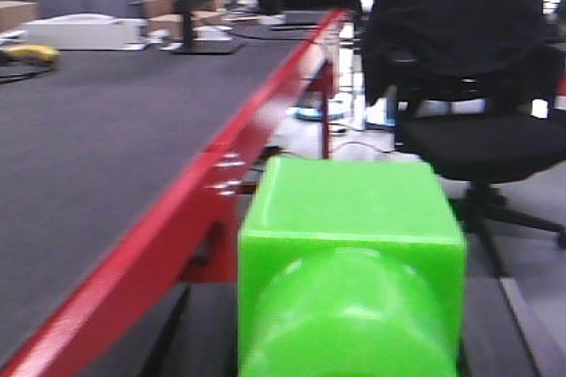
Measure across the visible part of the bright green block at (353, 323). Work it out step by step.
Actual size ≈ 2.9 cm
Edge pixels: (239, 321), (459, 325)
Size in the image = √((459 - 239)² + (325 - 321)²) = 220 px
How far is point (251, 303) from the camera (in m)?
0.09
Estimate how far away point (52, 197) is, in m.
0.90
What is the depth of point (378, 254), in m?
0.09
